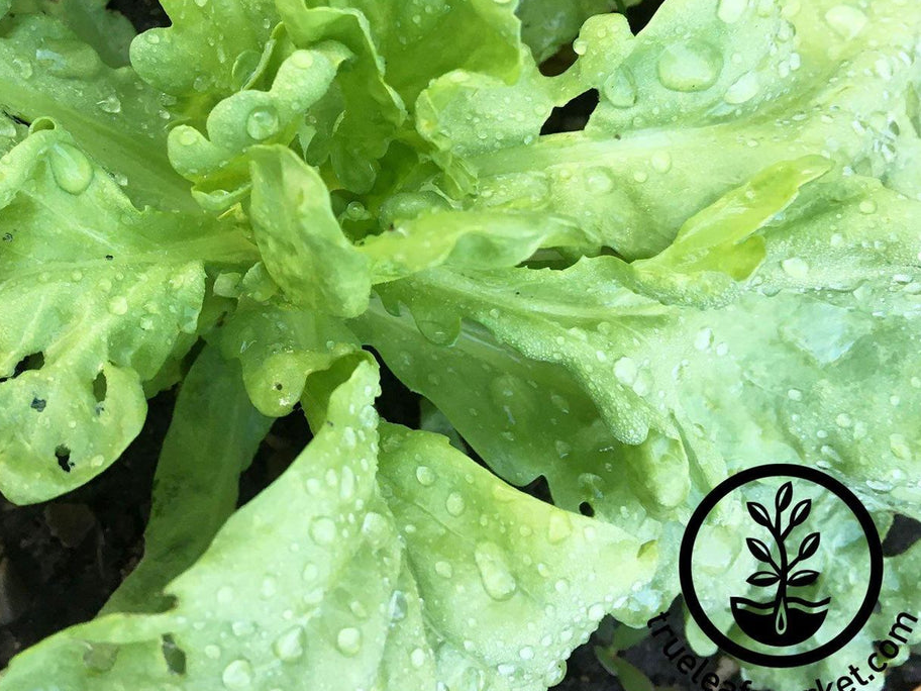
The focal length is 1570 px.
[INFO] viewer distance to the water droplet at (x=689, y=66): 29 cm
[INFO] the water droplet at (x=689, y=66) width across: 1 cm
